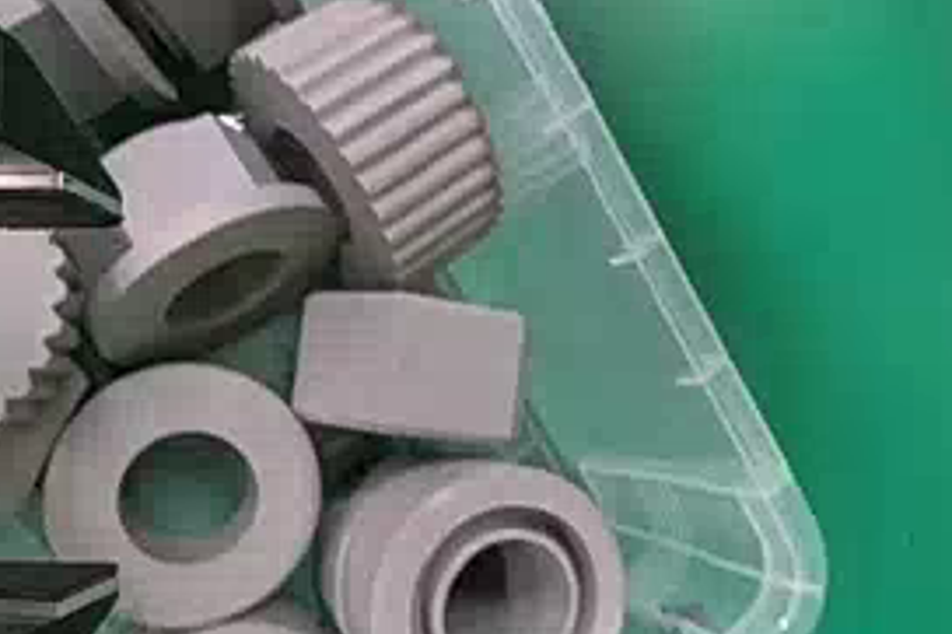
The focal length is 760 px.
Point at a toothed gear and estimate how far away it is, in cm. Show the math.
Location: (351, 92)
Endpoints: (305, 18), (454, 255)
Span in the image = √((454 − 305)² + (255 − 18)²) = 280 px
True span ≈ 9.4 cm
Distance = focal length × true span ÷ span in the image = 760 × 9.4 ÷ 280 = 25.5 cm
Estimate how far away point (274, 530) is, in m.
0.287
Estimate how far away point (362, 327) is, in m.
0.273
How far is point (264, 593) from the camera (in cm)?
28.7
